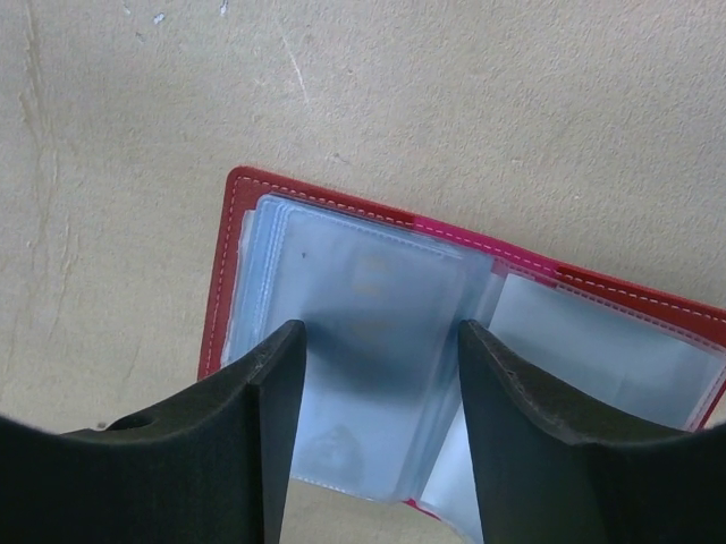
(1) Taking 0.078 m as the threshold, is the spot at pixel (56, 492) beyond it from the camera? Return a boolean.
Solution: False
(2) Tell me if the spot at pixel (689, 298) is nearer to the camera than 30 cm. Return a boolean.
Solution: True
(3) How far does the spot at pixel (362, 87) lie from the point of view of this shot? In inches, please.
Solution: 5.5 in.
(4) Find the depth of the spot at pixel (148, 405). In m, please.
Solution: 0.191 m.
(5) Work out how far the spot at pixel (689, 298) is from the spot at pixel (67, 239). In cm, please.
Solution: 20.2 cm.
